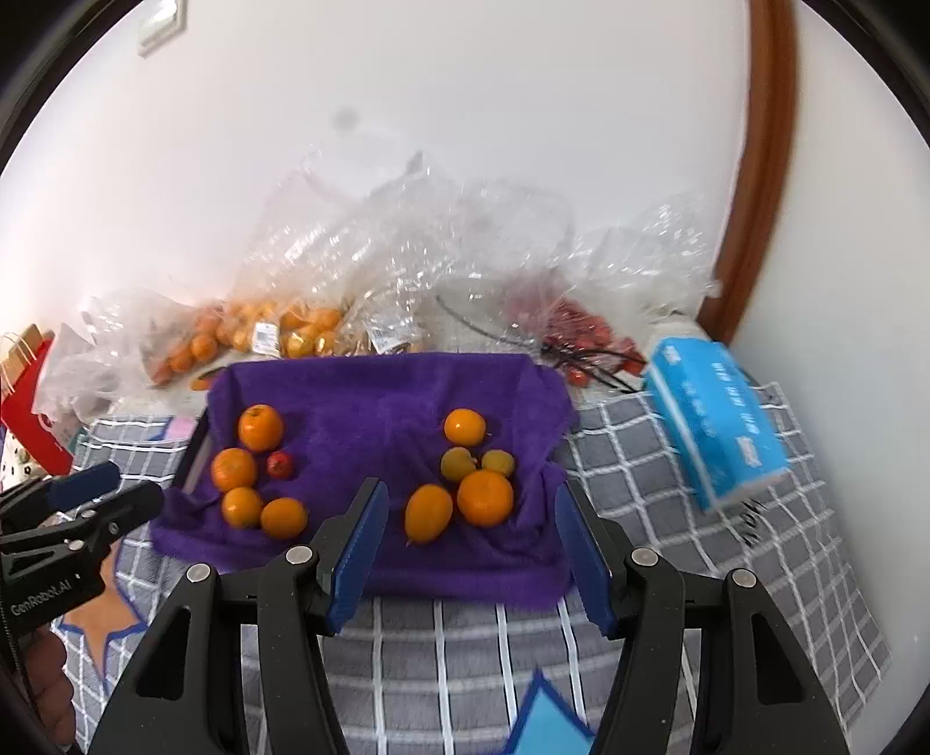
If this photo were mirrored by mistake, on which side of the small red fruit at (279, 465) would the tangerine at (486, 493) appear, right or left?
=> left
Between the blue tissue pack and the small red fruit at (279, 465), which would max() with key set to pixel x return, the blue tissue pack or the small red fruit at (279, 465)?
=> the blue tissue pack
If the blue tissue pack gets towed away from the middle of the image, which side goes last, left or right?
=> left
